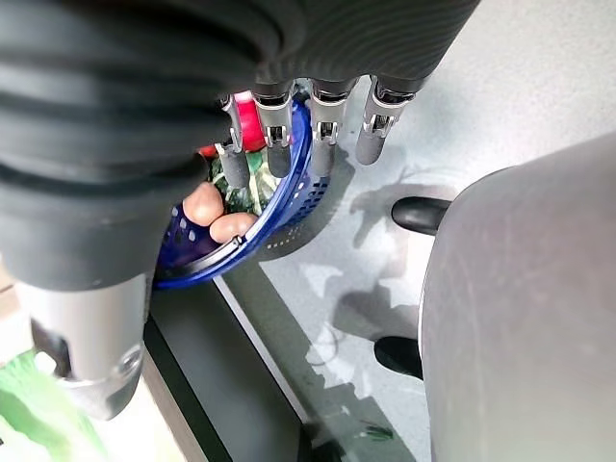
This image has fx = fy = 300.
I'd like the distance from the camera to point (277, 215). (in m) Leave out the unit. 0.338
What distance is there between point (167, 209) and point (141, 287), in m? Leave out the unit. 0.018
What's the additional depth of point (429, 115) compared with point (141, 287), in m? Leave out the unit. 0.563
